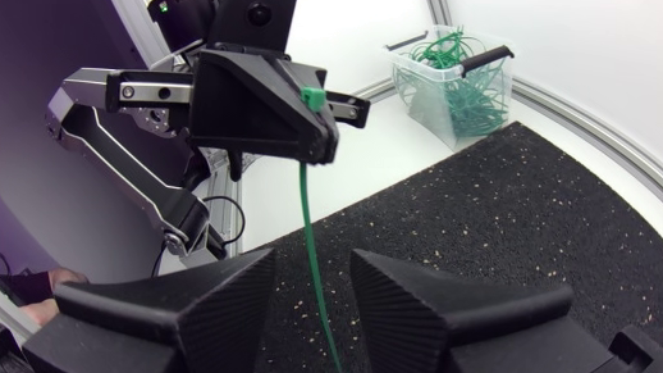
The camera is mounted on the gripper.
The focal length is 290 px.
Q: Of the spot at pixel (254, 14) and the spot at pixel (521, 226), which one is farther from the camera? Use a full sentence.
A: Comparing the spot at pixel (521, 226) with the spot at pixel (254, 14), the object at greater depth is the spot at pixel (521, 226).
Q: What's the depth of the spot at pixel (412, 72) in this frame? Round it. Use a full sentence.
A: The range from the camera to the spot at pixel (412, 72) is 0.47 meters.
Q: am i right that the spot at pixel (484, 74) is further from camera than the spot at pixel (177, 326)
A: yes
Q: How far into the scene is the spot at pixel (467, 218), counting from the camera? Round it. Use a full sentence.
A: The spot at pixel (467, 218) appears at a camera distance of 0.38 meters.
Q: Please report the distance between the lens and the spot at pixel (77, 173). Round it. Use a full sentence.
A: In camera coordinates, the spot at pixel (77, 173) has a depth of 1.23 meters.
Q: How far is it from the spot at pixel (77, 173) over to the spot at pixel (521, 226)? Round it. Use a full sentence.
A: The spot at pixel (521, 226) lies at a distance from the spot at pixel (77, 173) of about 1.97 meters.
